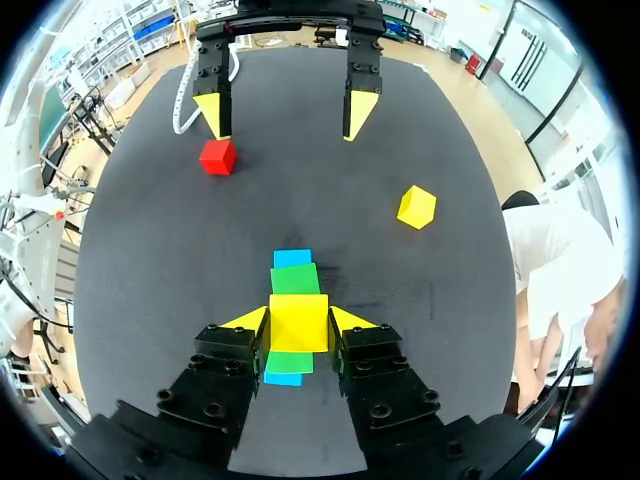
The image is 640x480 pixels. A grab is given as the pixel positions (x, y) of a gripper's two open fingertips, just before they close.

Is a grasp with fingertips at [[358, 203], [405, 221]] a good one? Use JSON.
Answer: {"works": false, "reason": "finger_hits_object"}

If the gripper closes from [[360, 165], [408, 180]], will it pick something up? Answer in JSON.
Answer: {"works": false, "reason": "misses"}

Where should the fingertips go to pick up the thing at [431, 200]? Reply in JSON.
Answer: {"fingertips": [[393, 201], [433, 221]]}

